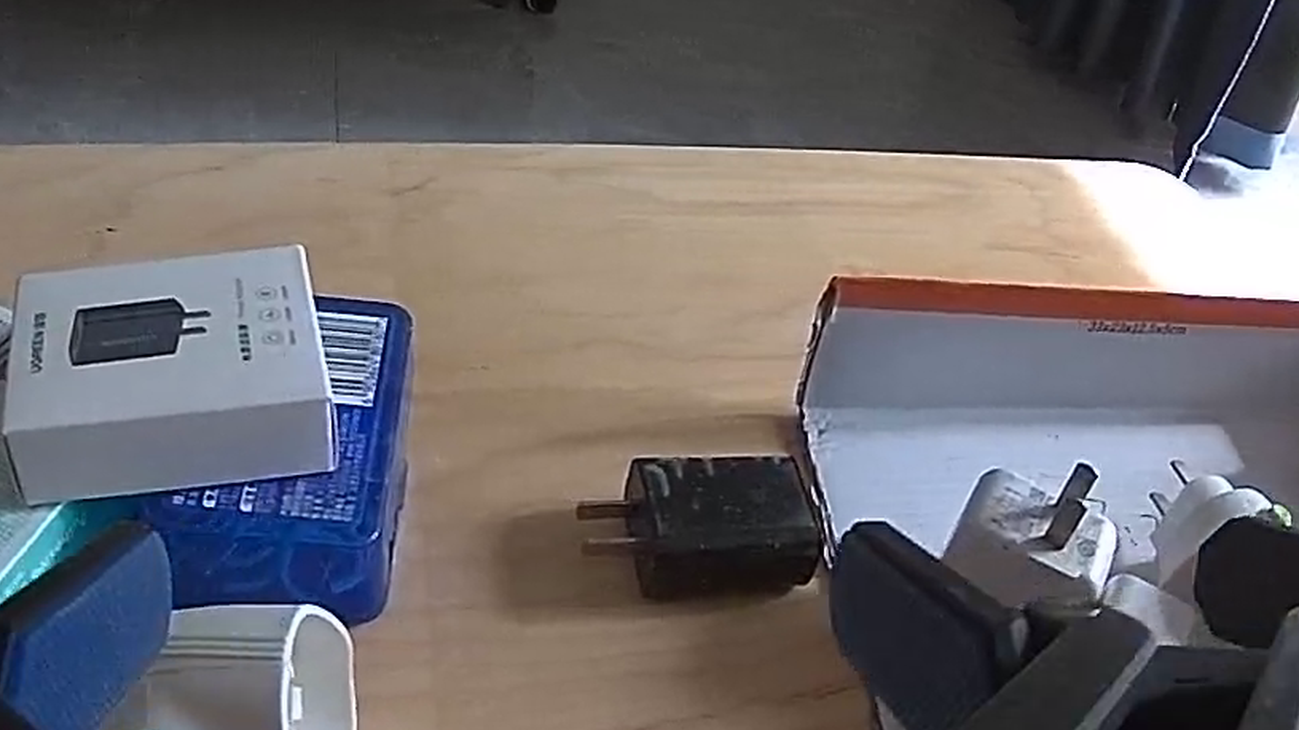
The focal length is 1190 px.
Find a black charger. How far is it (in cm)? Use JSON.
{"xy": [711, 529], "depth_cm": 27.6}
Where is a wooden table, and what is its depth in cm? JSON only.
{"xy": [588, 260], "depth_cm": 38.5}
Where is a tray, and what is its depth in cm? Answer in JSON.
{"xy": [1100, 303], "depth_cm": 31.9}
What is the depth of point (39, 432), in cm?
23.5
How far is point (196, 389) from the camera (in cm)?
24.7
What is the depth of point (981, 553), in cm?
25.5
